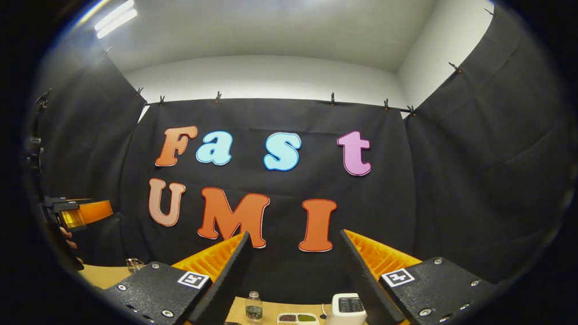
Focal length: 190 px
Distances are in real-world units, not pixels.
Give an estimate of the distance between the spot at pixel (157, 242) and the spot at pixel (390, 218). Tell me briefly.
Best guess: 1.256 metres.
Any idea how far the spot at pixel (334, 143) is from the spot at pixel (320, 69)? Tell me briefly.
They're about 1.856 metres apart.
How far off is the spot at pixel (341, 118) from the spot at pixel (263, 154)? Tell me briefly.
Approximately 0.521 metres.
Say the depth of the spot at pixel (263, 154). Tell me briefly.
0.978 metres from the camera.
